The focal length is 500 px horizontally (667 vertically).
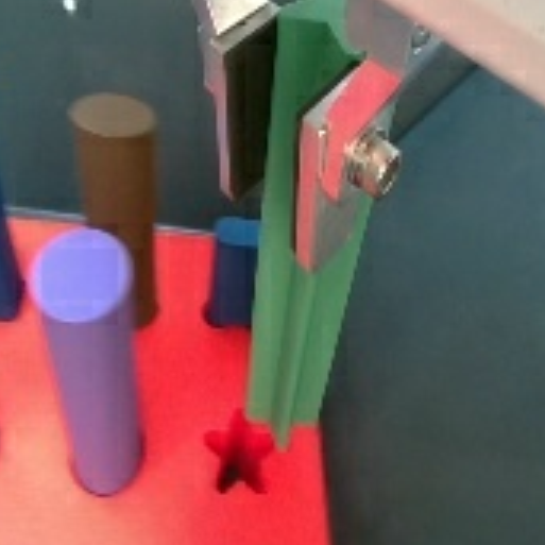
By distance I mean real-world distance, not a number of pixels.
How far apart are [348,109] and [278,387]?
0.395 feet

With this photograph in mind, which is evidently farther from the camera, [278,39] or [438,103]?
[438,103]

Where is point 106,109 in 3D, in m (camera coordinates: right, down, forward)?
(-0.072, -0.053, 0.215)

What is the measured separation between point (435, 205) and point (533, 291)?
8.5cm

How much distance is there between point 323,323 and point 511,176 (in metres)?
0.164

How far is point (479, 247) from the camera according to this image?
28.8 centimetres

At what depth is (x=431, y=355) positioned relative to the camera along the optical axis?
28.1 centimetres

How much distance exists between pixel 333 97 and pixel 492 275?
187 mm

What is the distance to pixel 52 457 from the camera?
0.235 meters

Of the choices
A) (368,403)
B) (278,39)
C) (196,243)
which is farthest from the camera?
(196,243)

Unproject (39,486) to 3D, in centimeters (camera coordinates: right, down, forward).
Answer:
(-10.9, 7.5, 22.7)

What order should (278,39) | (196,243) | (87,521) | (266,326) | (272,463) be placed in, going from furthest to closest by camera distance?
(196,243) → (272,463) → (87,521) → (266,326) → (278,39)

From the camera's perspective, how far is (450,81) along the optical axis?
356mm

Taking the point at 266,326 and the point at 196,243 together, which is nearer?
the point at 266,326

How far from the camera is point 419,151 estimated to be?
35.5cm

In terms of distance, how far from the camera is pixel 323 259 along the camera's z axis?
0.499ft

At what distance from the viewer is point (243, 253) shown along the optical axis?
0.261 meters

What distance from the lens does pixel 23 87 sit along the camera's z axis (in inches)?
13.64

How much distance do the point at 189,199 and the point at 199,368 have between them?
144mm

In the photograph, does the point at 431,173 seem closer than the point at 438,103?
Yes

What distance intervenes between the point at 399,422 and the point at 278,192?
0.154m

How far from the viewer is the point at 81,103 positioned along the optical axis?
21.4 cm

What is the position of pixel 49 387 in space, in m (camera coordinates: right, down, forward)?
(-0.116, 0.045, 0.254)
